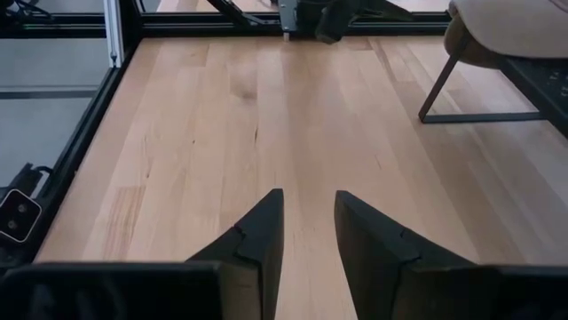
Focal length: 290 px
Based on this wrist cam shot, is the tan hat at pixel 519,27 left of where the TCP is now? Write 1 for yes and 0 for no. 0
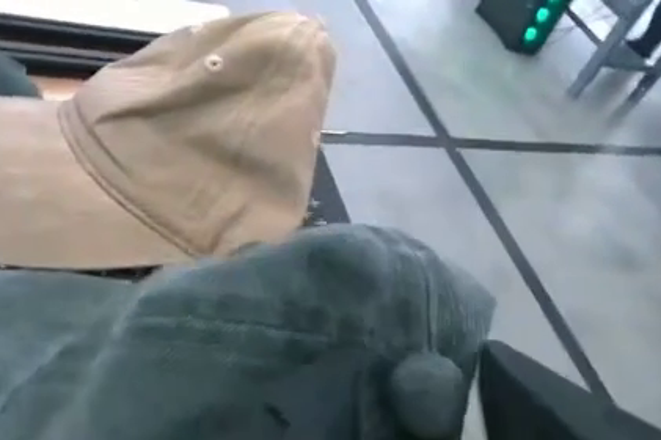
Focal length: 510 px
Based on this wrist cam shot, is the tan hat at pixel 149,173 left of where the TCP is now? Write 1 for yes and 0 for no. 1
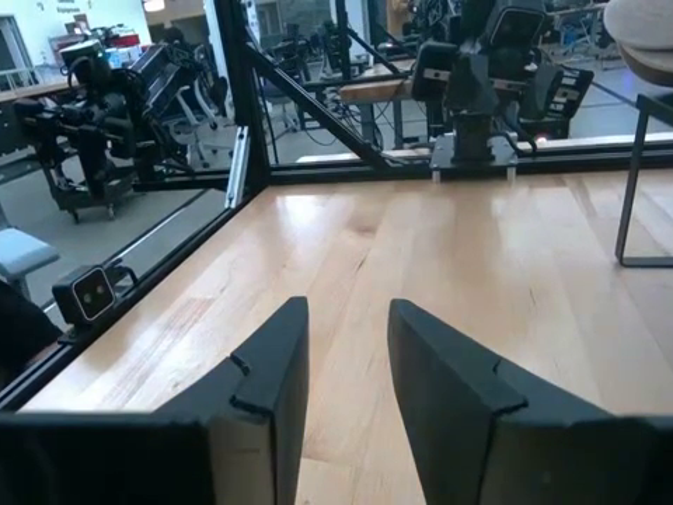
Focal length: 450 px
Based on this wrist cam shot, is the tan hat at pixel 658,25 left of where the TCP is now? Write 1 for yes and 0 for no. 0
